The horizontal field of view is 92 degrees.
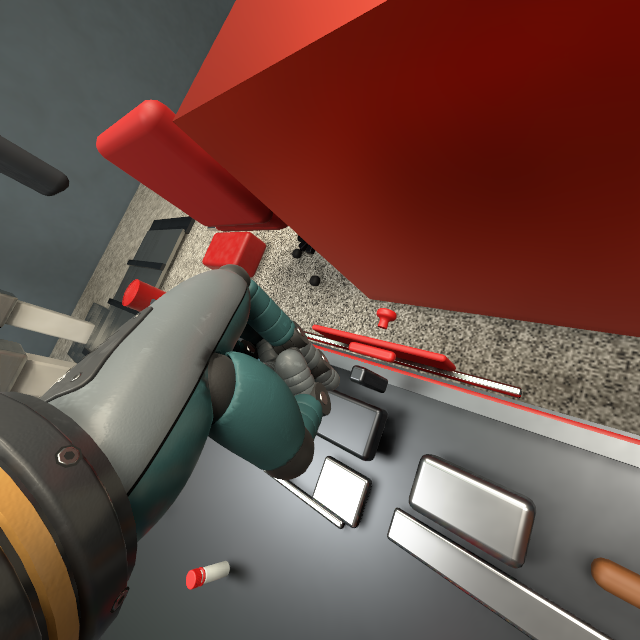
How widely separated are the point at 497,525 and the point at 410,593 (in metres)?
0.110

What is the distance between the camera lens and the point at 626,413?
2.726 feet

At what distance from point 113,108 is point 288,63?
510.6cm

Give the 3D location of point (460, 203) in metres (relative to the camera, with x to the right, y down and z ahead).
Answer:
(0.279, -0.232, 0.613)

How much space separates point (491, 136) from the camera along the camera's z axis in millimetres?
455

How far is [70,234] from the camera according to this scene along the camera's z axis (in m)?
3.958

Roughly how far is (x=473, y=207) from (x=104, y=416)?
69.1 cm

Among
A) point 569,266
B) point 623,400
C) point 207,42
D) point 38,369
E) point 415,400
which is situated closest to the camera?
point 415,400

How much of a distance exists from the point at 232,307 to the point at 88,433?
5.9cm

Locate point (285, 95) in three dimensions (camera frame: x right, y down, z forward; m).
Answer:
(-0.058, -0.376, 0.517)

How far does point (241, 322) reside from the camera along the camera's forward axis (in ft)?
0.387

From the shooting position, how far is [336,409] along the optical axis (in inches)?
13.50

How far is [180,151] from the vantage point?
0.848 metres

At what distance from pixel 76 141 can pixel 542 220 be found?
518.3 centimetres

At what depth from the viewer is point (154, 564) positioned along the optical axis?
46.5 cm

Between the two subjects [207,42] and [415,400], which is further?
[207,42]

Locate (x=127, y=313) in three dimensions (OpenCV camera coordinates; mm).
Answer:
(-1794, -61, 2876)

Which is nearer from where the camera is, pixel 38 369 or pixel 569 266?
pixel 569 266

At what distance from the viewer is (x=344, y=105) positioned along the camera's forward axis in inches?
19.46

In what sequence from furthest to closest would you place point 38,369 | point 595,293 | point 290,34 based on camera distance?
point 38,369 > point 595,293 > point 290,34

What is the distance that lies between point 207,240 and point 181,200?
4.992 feet

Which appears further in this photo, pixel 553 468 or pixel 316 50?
pixel 316 50

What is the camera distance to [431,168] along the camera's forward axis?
0.554m
